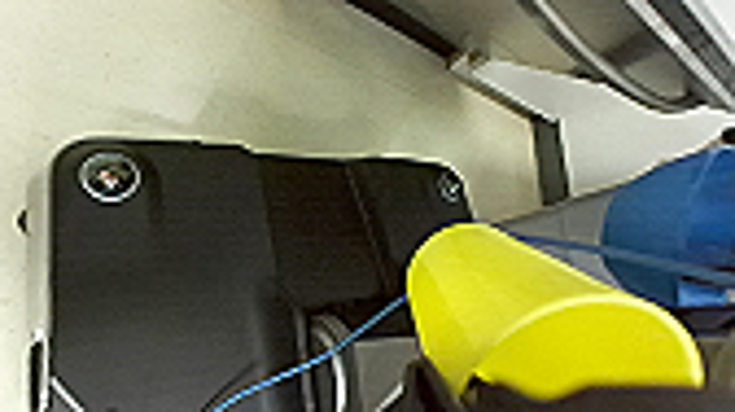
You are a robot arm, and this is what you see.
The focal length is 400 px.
In this image, the depth of the spot at [312, 322] is roughly 42.4 cm.
For the spot at [172, 322] versus the spot at [474, 370], the deeper object is the spot at [172, 322].
Comparing how far the yellow bowl located at [527, 317] and the spot at [382, 243] are from the camera, the farther is the spot at [382, 243].
Out of the spot at [251, 243] and the spot at [667, 365], closest to the camera is the spot at [667, 365].
Along the camera's viewing axis, the spot at [76, 186] is 40.8 cm out.
The spot at [382, 243] lies at a distance from the yellow bowl located at [527, 317] of about 49.9 cm.
The estimated distance from the spot at [251, 243] to the spot at [667, 365] is 41.9 cm.
